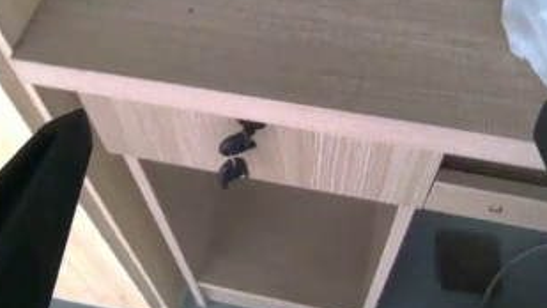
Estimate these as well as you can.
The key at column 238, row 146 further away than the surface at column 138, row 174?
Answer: No
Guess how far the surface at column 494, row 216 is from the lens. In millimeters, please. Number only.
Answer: 504
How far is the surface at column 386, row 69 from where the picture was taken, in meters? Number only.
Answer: 0.405
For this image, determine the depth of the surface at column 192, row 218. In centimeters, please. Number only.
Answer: 82.8
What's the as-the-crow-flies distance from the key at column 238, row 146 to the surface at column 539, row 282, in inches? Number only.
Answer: 33.0
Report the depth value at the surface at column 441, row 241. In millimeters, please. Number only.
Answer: 1101
